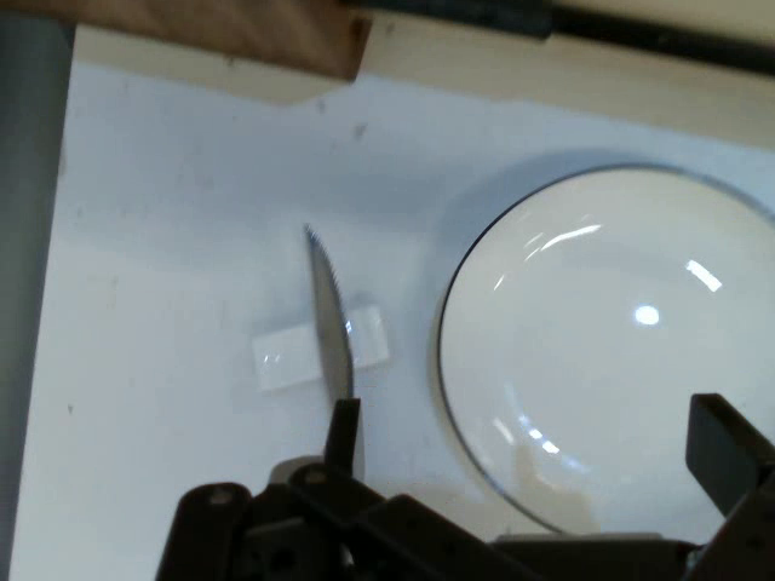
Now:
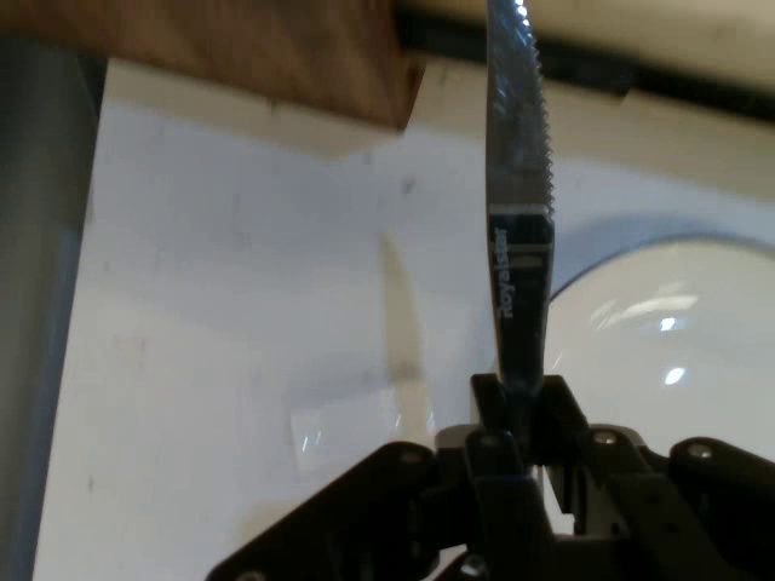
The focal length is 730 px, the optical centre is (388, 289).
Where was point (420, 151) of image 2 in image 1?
[369, 99]
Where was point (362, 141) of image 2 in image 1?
[315, 91]
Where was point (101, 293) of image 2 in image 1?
[77, 241]
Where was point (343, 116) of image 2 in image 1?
[296, 68]
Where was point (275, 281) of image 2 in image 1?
[237, 225]
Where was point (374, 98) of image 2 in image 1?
[320, 49]
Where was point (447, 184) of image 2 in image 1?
[394, 129]
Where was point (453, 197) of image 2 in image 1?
[400, 142]
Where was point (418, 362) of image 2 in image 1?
[370, 295]
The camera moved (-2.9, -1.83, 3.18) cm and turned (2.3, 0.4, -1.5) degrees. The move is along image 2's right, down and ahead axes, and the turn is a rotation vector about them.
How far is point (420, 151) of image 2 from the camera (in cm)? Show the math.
Match in image 1: (369, 99)
Lens distortion: small
With the camera's turn undone = (369, 99) rotated by (-2.3, -0.4, 1.5) degrees = (369, 129)
Shift in x = 369 - 420 = -51 px
Pixels from centre = 369 - 388 = -19 px
Depth = (focal length × move right - pixels from centre × move ahead) / shift = (730 × (-2.9) - (-19) × 3.18) / (-51) = (-2117 - (-60.42)) / (-51) = -2056.58 / (-51) = 40.3 cm
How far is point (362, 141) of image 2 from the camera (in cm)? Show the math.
Match in image 1: (315, 91)
Lens distortion: small
With the camera's turn undone = (315, 91) rotated by (-2.3, -0.4, 1.5) degrees = (315, 120)
Shift in x = 315 - 362 = -47 px
Pixels from centre = 315 - 388 = -73 px
Depth = (focal length × move right - pixels from centre × move ahead) / shift = (730 × (-2.9) - (-73) × 3.18) / (-47) = (-2117 - (-232.14)) / (-47) = -1884.86 / (-47) = 40.1 cm
